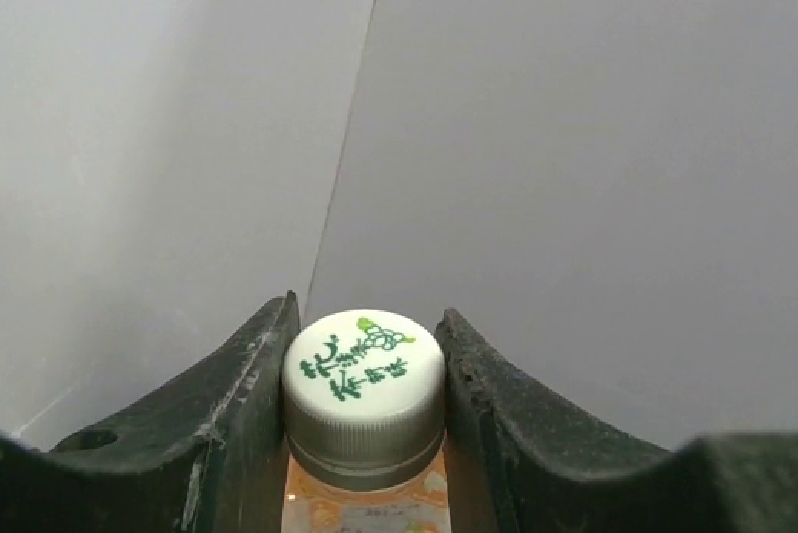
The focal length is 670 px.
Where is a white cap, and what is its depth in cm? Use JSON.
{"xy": [361, 364], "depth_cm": 11.8}
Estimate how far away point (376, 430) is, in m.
0.111
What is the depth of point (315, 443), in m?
0.114
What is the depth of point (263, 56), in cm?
39.7
